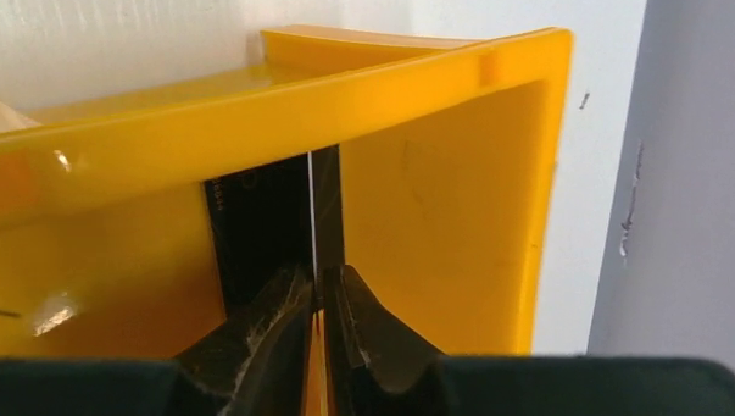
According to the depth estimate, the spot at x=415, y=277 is 175 mm from the camera.
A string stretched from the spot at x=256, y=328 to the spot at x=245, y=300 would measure 84 mm.
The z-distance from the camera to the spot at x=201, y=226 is 160 mm.
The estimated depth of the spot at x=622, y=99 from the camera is 365 mm.
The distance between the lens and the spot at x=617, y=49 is 338 mm.
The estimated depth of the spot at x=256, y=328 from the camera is 89 mm.
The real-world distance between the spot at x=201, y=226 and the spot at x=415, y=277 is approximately 71 mm.
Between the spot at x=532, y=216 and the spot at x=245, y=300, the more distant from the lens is the spot at x=245, y=300.
